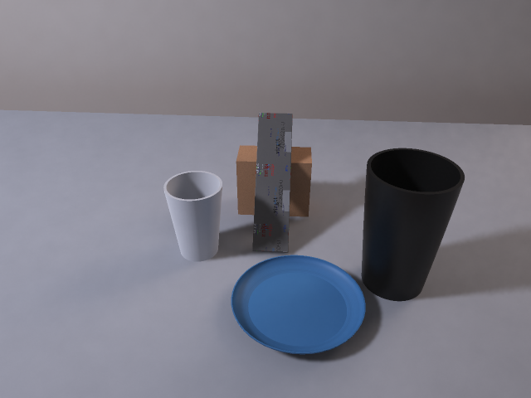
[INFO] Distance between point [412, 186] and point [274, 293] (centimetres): 19.8
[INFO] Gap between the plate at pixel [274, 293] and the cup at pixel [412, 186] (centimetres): 1.5
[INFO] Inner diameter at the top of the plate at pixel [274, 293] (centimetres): 14.1
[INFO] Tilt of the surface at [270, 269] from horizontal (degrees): 29
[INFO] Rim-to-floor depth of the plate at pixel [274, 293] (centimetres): 1.2
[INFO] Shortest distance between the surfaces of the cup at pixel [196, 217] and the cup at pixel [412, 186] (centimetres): 16.3
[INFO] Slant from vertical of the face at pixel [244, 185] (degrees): 0
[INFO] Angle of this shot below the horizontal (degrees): 33
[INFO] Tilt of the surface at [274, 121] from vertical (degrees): 43
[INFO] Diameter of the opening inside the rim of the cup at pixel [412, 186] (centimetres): 8.7
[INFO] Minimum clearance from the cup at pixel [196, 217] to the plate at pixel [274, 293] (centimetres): 5.9
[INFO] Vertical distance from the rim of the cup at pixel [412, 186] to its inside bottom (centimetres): 14.6
